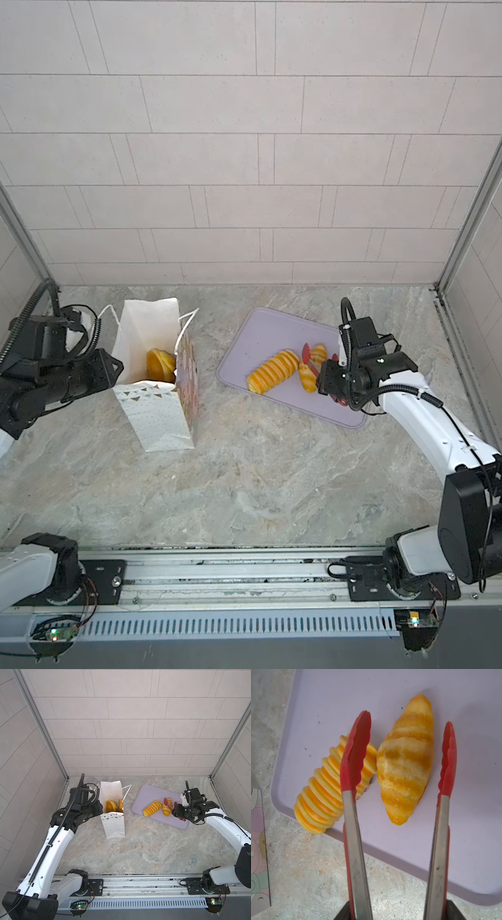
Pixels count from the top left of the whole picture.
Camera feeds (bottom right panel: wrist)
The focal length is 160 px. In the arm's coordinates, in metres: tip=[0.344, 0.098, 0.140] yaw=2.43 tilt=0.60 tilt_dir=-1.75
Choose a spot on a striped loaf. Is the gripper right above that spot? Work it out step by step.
Striped loaf: at (406, 762)
Where the gripper would land: (427, 863)
Offset right in the picture ≈ -0.013 m
Offset up in the picture ≈ 0.107 m
Picture right, in the arm's axes = (cos(yaw), sin(yaw)) = (cos(2.43), sin(2.43)) = (-0.757, 0.653)
Picture up, in the arm's axes = (-sin(yaw), cos(yaw)) = (-0.653, -0.757)
Move = offset right × picture right + offset up × picture up = -0.013 × (-0.757, 0.653) + 0.107 × (-0.653, -0.757) = (-0.060, -0.089) m
Target = tip + move = (0.344, 0.098) + (-0.060, -0.089) = (0.284, 0.009) m
Length of the move = √((-0.060)² + (-0.089)²) = 0.107 m
Lined up (within 0.02 m)? 0.107 ≥ 0.02, so no
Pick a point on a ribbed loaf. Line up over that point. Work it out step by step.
Ribbed loaf: at (328, 790)
Where the gripper would land: (427, 863)
Offset right in the picture ≈ -0.115 m
Offset up in the picture ≈ 0.089 m
Picture right, in the arm's axes = (cos(yaw), sin(yaw)) = (cos(2.43), sin(2.43)) = (-0.757, 0.653)
Picture up, in the arm's axes = (-sin(yaw), cos(yaw)) = (-0.653, -0.757)
Move = offset right × picture right + offset up × picture up = -0.115 × (-0.757, 0.653) + 0.089 × (-0.653, -0.757) = (0.029, -0.142) m
Target = tip + move = (0.344, 0.098) + (0.029, -0.142) = (0.373, -0.044) m
Length of the move = √(0.029² + (-0.142)²) = 0.145 m
Already lined up (within 0.02 m)? 0.145 ≥ 0.02, so no
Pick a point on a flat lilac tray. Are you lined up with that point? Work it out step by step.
Flat lilac tray: at (500, 787)
Where the gripper would land: (427, 863)
Offset right in the picture ≈ 0.084 m
Offset up in the picture ≈ 0.085 m
Picture right, in the arm's axes = (cos(yaw), sin(yaw)) = (cos(2.43), sin(2.43)) = (-0.757, 0.653)
Picture up, in the arm's axes = (-sin(yaw), cos(yaw)) = (-0.653, -0.757)
Move = offset right × picture right + offset up × picture up = 0.084 × (-0.757, 0.653) + 0.085 × (-0.653, -0.757) = (-0.119, -0.009) m
Target = tip + move = (0.344, 0.098) + (-0.119, -0.009) = (0.225, 0.089) m
Length of the move = √((-0.119)² + (-0.009)²) = 0.119 m
Lined up (within 0.02 m)? 0.119 ≥ 0.02, so no
